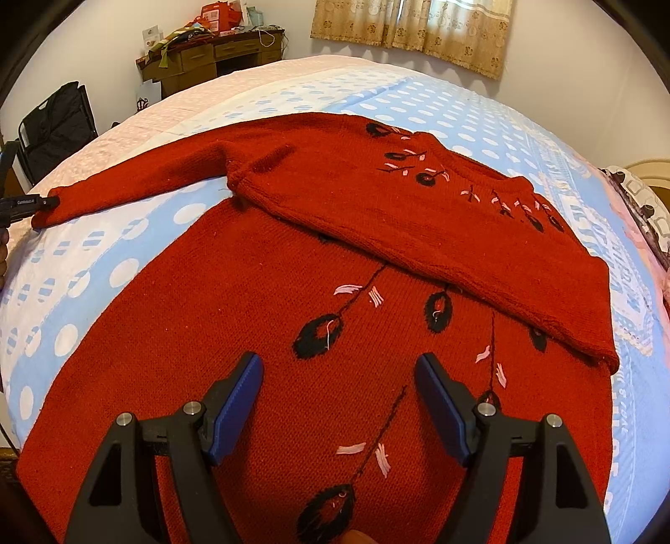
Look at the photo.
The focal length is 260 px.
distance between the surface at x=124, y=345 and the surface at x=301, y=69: 85.4 centimetres
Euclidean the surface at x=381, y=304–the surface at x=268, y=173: 14.3 centimetres
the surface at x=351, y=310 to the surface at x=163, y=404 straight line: 10.8 centimetres
